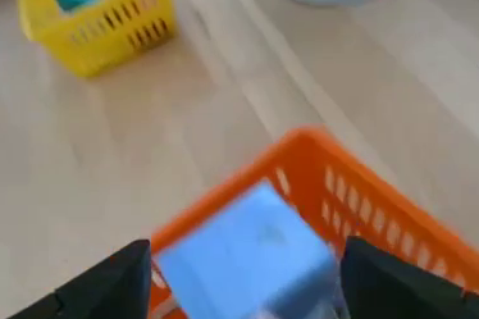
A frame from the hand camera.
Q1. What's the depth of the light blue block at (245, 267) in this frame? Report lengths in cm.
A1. 14.8 cm

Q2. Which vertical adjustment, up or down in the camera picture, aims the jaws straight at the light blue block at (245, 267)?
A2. down

